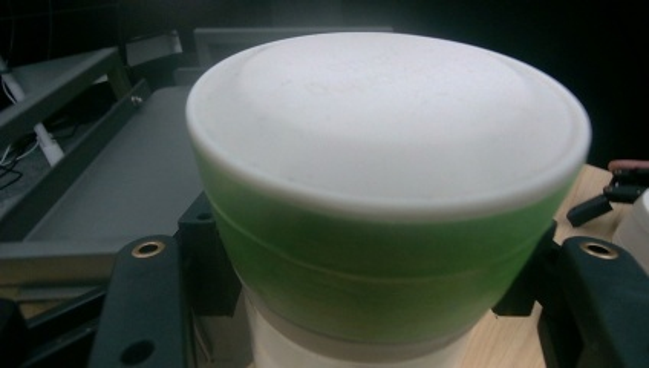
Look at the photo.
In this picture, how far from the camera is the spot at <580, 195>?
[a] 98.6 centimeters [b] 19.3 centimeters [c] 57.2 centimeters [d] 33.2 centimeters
d
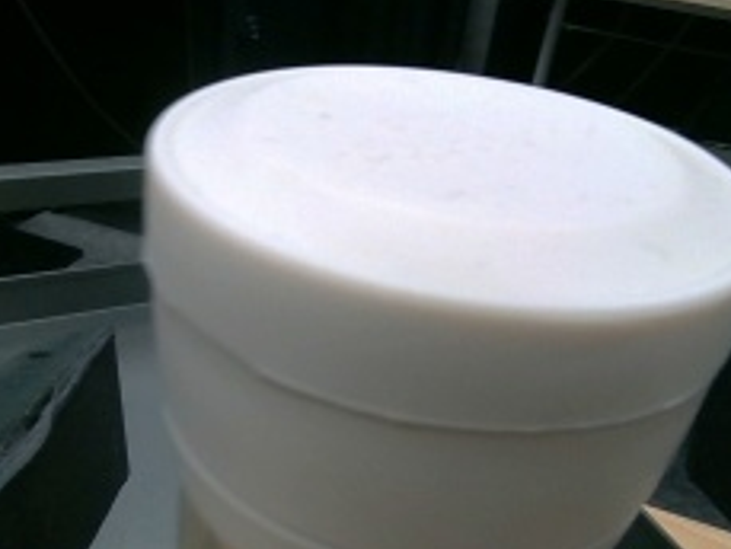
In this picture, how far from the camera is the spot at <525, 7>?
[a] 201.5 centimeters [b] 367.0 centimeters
a
